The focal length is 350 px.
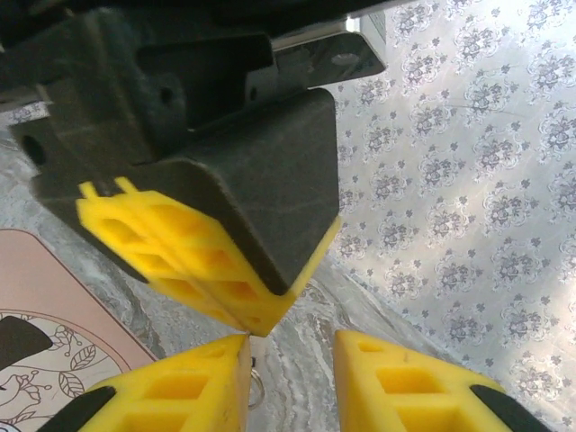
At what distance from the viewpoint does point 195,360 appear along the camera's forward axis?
0.247 feet

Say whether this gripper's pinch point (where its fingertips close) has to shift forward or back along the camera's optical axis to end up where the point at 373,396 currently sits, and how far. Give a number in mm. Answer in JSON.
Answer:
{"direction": "back", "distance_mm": 32}

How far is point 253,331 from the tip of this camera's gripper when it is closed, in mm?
12

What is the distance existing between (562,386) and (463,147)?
14.99 inches

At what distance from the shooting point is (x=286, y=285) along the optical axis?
7.4 cm

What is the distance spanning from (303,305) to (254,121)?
429mm

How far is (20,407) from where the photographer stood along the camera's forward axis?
0.473 ft

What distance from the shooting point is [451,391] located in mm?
61

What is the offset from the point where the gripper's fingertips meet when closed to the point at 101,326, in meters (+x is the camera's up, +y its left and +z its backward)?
(-0.026, 0.106, -0.102)

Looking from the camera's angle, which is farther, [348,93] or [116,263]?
[348,93]

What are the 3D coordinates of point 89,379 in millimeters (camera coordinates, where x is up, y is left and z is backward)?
(-78, 96, -167)

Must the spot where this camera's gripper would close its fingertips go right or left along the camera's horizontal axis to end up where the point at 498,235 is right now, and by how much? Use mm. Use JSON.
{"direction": "right", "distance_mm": 322}

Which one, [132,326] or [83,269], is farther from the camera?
[83,269]

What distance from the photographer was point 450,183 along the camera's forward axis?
0.571m

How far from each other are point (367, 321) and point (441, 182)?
25.9cm

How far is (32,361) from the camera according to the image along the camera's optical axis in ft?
0.530

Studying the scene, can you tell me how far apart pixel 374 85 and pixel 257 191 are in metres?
0.632

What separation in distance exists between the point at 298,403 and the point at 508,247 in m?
0.408

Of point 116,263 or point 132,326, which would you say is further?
point 132,326

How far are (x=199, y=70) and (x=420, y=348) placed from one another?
0.552 m

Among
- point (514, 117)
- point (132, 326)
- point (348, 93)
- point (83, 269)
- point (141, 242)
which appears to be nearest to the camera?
point (141, 242)

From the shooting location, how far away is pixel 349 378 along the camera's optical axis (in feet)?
0.235

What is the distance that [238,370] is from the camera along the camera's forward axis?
76 mm

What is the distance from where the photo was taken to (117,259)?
0.087 metres

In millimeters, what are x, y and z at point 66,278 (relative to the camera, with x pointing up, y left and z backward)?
(-38, 136, -213)

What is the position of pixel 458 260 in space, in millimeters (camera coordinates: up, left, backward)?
(-72, -276, -570)

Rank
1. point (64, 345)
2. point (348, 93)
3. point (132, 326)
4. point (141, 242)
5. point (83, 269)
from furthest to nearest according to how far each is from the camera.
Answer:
point (348, 93)
point (83, 269)
point (132, 326)
point (64, 345)
point (141, 242)
